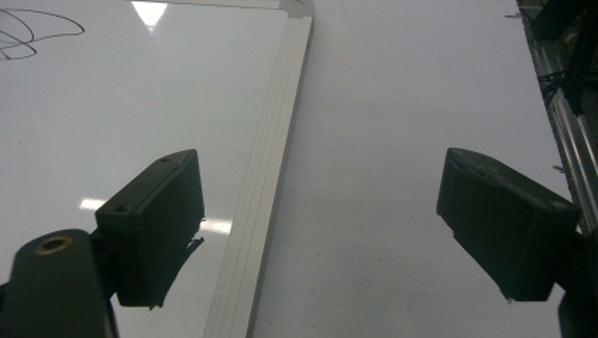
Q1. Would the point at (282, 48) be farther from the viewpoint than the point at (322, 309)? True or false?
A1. True

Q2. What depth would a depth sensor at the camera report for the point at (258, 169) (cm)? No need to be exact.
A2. About 15 cm

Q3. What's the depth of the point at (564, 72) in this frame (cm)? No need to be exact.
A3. About 90 cm

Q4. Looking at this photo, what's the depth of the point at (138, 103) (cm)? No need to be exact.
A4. About 18 cm

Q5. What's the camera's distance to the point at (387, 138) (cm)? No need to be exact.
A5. About 17 cm

